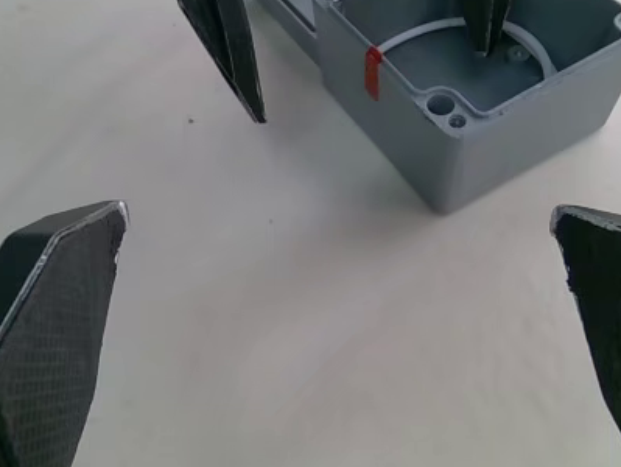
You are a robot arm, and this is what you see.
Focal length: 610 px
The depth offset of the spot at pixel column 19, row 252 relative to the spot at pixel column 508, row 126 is -106 millimeters.
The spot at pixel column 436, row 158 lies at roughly 184 millimeters from the camera.
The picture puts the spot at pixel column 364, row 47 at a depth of 189 millimeters.
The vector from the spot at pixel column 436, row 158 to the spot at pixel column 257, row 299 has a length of 70 millimeters.
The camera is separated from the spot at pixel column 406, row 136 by 194 millimeters.
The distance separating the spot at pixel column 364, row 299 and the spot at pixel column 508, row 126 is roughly 66 millimeters.
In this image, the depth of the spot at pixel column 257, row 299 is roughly 196 millimeters.
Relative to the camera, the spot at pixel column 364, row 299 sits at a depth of 193 millimeters.
